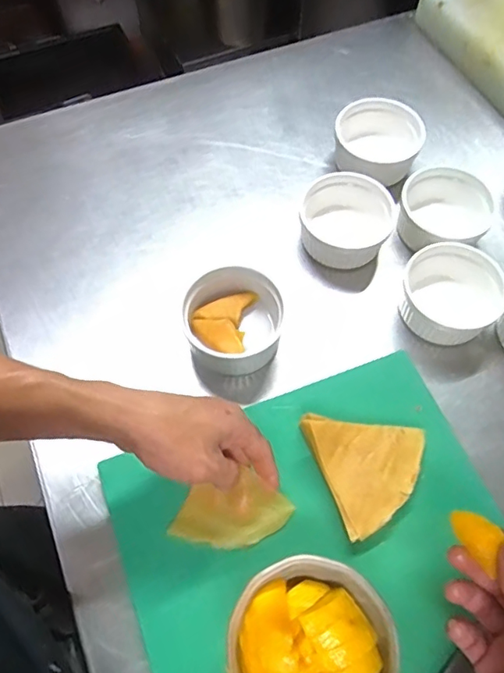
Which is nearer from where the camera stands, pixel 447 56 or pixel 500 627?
pixel 500 627

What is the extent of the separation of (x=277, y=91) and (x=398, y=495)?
54.2 centimetres

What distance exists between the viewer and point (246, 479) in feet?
1.440

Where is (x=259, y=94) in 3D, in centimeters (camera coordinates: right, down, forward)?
(1.0, -32.3, 71.7)

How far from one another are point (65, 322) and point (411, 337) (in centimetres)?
36.4

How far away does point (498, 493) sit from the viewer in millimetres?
478

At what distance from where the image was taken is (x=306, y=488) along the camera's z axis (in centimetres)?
46.5

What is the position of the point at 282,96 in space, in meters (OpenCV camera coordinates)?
(0.041, -0.320, 0.717)

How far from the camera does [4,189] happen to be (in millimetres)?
641

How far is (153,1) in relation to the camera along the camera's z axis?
1575mm

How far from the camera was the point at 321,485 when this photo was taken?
466 mm

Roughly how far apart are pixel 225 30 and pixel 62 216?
102.7cm

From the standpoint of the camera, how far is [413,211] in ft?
2.029

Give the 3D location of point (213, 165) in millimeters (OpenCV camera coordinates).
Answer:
(-47, -209, 661)

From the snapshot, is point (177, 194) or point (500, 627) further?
point (177, 194)

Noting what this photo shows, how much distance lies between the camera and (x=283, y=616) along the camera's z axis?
365 millimetres

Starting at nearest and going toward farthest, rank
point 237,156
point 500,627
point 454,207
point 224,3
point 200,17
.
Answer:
point 500,627 < point 454,207 < point 237,156 < point 224,3 < point 200,17

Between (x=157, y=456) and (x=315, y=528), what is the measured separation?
0.546 feet

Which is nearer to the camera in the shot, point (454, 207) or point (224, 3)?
point (454, 207)

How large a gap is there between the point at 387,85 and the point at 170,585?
2.219 ft

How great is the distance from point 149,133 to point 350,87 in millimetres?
282

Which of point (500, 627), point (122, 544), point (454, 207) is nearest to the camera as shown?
point (500, 627)

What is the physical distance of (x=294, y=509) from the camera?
0.455 metres
